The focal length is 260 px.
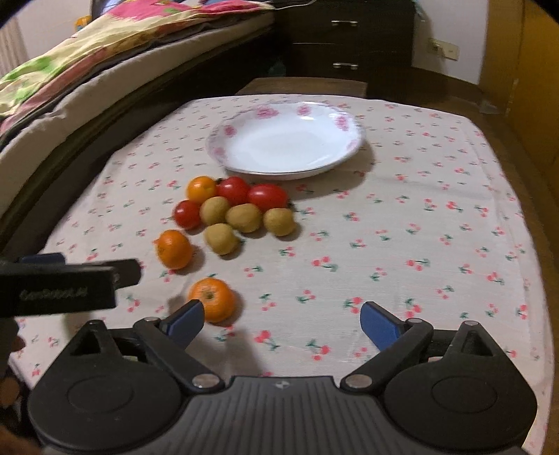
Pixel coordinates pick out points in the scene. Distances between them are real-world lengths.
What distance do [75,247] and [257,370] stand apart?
263mm

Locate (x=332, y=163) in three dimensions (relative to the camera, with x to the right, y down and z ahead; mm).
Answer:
(47, -75, 233)

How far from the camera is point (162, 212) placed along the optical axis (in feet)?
0.877

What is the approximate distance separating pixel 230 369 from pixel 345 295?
10.0 cm

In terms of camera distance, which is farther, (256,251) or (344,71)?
(344,71)

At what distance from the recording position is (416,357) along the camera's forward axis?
2.73 inches

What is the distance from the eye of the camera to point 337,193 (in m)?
0.257

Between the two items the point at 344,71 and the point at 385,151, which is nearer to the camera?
the point at 385,151

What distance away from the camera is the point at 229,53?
0.609m

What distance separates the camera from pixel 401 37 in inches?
27.34

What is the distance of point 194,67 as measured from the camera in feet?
1.639

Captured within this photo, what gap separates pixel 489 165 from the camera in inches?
10.42

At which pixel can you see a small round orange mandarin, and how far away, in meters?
[213,298], 0.177 meters

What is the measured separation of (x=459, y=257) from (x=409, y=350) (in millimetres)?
176

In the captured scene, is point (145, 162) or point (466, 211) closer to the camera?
point (466, 211)

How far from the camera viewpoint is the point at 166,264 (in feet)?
0.679

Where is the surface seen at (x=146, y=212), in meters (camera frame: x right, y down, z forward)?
(-0.157, -0.035, 0.270)

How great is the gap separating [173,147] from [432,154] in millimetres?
373
